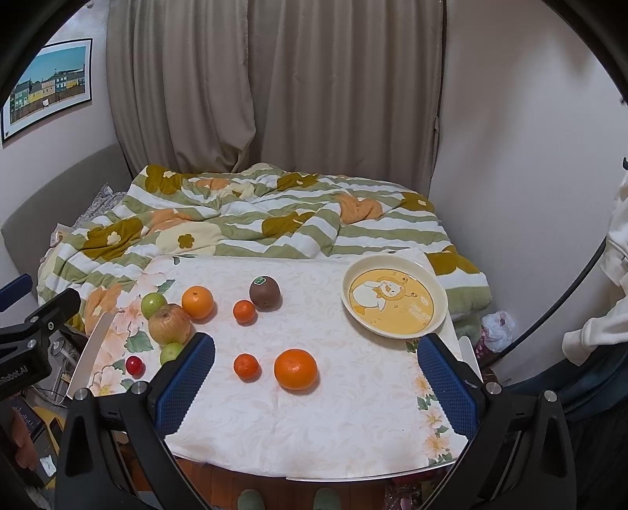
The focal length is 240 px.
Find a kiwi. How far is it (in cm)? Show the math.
Location: (265, 293)
Edges: (249, 298), (280, 290)
Apparent size = √((280 − 249)² + (298 − 290)²) = 32 px
Real size ≈ 5.3 cm
Distance from the camera = focal length × real size / apparent size = 240 × 5.3 / 32 = 39.8 cm
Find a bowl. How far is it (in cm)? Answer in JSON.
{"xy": [438, 288], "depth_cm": 41.5}
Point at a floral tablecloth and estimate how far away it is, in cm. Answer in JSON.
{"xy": [314, 412], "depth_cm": 27.9}
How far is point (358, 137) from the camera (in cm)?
132.3
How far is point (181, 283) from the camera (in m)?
0.445
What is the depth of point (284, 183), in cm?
122.5
